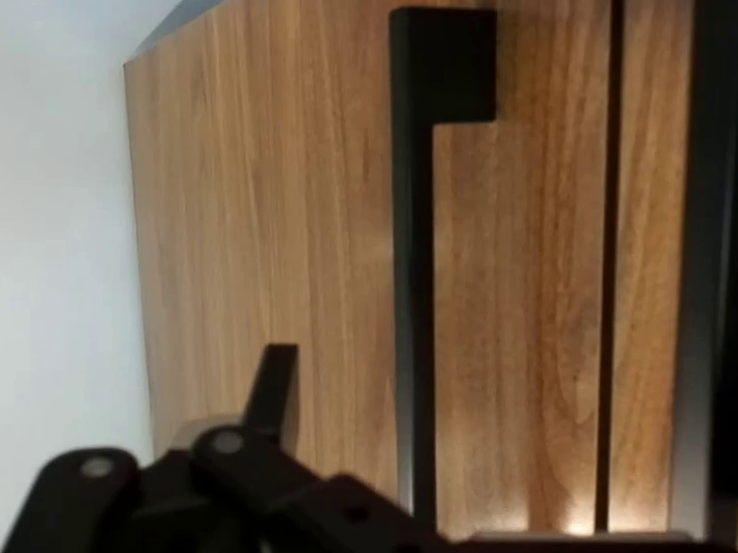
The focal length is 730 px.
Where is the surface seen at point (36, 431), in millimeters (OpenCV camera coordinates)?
(-333, 155, 723)

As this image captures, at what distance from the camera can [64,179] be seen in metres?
0.699

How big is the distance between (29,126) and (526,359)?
0.600 m

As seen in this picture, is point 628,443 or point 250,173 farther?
point 250,173

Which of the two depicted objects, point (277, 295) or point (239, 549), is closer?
point (239, 549)

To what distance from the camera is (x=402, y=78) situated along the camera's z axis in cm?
22.2

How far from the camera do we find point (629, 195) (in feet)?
0.637

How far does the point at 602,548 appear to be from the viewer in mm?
94

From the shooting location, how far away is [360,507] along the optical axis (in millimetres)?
91

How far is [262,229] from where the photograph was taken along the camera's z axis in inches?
16.89

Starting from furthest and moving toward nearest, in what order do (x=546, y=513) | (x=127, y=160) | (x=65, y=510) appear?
(x=127, y=160)
(x=546, y=513)
(x=65, y=510)

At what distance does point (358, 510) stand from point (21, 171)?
68.6cm

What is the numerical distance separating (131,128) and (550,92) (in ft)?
1.869

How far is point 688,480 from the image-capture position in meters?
0.146

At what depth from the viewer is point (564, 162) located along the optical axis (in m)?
0.213

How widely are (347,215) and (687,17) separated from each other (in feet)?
0.605

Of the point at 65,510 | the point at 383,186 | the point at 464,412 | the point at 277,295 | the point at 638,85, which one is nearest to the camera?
the point at 65,510

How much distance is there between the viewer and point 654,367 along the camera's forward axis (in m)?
0.192

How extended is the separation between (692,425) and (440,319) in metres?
0.137

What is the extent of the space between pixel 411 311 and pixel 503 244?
0.038 m

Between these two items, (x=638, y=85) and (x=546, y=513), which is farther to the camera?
(x=546, y=513)

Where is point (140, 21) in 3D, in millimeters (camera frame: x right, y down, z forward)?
(-223, -250, 713)

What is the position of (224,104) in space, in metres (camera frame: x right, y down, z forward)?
(-0.091, -0.109, 0.462)
